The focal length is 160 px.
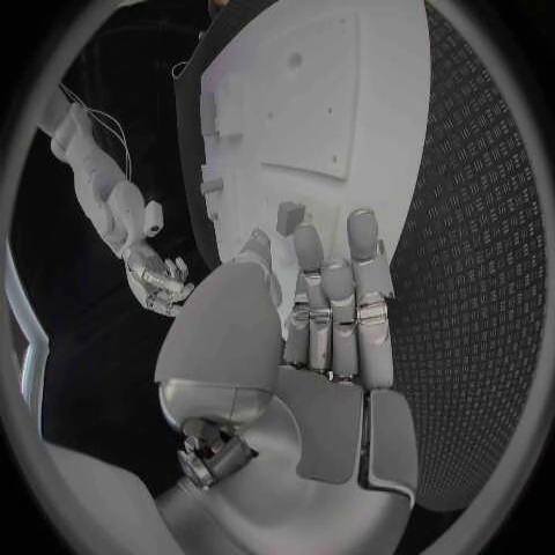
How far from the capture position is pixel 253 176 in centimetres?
19.5

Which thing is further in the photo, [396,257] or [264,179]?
[264,179]

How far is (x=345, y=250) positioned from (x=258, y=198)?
0.130 meters

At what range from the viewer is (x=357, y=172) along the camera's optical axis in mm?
99

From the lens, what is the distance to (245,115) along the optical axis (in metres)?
0.159

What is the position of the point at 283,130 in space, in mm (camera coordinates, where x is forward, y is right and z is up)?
(126, 5, 113)

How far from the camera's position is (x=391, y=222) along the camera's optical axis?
0.304ft

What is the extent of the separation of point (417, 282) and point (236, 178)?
0.258m

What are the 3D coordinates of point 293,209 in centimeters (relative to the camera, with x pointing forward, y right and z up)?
(13.0, 1.3, 4.6)

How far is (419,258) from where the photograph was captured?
0.088 m

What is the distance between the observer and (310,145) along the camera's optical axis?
113mm

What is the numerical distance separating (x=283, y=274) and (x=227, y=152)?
192 mm

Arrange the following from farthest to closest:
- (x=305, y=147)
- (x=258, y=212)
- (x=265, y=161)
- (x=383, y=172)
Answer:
(x=258, y=212), (x=265, y=161), (x=305, y=147), (x=383, y=172)

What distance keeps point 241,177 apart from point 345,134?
171 millimetres

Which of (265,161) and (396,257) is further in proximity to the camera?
(265,161)

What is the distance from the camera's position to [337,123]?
0.089 m

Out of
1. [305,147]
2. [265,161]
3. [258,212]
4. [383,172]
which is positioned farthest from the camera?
[258,212]

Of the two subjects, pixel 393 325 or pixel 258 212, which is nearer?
pixel 393 325

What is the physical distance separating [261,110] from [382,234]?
159mm

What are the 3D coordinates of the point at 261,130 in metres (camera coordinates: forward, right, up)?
(0.148, -0.018, 0.134)

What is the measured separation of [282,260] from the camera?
8.25 inches

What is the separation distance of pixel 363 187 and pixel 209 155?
327 mm

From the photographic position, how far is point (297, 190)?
0.148m
